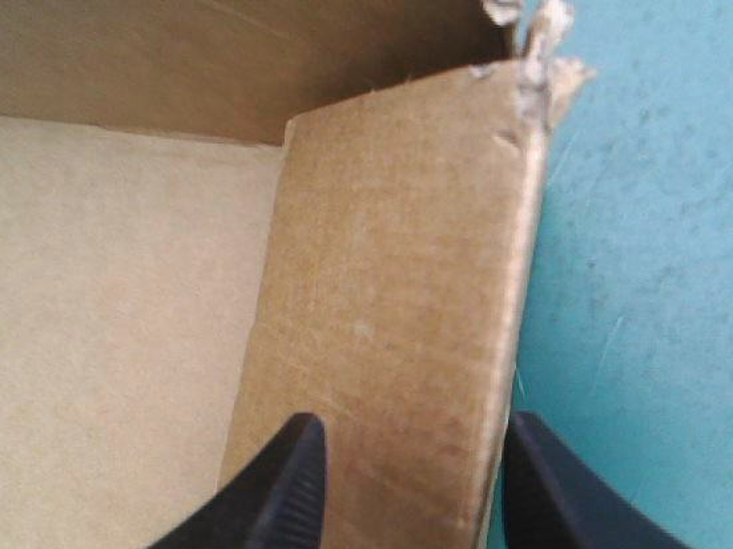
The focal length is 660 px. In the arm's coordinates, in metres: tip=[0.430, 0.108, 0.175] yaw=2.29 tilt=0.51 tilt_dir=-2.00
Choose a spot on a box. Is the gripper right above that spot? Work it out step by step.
Box: pixel (258, 212)
Going straight down, the gripper lands at: (470, 417)
Gap right in the picture: about -0.075 m
Gap up in the picture: about 0.069 m
Picture right, in the arm's axes = (cos(yaw), sin(yaw)) = (cos(2.29), sin(2.29)) = (-0.659, 0.752)
Picture up, in the arm's axes = (-sin(yaw), cos(yaw)) = (-0.752, -0.659)
Move = gap right * picture right + gap up * picture up = -0.075 * (-0.659, 0.752) + 0.069 * (-0.752, -0.659) = (-0.002, -0.102) m
Target = tip + move = (0.430, 0.108) + (-0.002, -0.102) = (0.428, 0.006) m
Distance to move = sqrt((-0.002)^2 + (-0.102)^2) = 0.102 m
Lined up (within 0.02 m)? 0.102 >= 0.02, so no
